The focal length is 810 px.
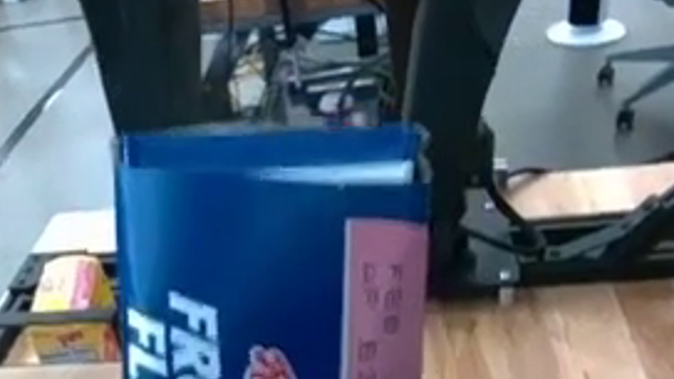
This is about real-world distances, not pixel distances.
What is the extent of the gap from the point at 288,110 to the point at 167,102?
2649mm

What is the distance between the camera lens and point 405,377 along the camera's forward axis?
0.274 ft

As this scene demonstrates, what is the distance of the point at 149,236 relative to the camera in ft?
0.274

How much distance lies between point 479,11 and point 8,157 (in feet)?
11.021

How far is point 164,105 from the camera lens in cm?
12.0

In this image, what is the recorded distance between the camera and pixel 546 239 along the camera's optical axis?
69.0 centimetres

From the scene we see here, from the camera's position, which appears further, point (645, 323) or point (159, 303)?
point (645, 323)

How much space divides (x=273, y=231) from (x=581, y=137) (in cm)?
280.0

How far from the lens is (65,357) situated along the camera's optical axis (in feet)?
1.602

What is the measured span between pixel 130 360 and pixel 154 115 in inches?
1.80

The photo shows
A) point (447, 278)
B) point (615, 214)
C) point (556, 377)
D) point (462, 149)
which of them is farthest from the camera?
point (615, 214)

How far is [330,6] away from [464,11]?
5.062 feet

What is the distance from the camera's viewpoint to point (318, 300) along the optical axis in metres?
0.080

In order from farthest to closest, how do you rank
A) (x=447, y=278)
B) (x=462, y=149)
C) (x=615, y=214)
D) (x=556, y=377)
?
1. (x=615, y=214)
2. (x=447, y=278)
3. (x=556, y=377)
4. (x=462, y=149)

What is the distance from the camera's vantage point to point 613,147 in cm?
268.0

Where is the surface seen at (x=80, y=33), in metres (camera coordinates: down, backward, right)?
(-0.901, -4.652, -1.491)

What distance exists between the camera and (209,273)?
3.20 inches

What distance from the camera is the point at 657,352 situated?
57.8cm

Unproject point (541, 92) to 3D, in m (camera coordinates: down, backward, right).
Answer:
(-0.345, -3.124, 0.741)

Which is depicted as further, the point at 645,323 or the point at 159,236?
the point at 645,323

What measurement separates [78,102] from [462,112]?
3737 millimetres

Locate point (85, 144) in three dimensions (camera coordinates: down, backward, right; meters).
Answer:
(-0.180, -3.183, -1.013)

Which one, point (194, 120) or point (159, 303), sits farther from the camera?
point (194, 120)
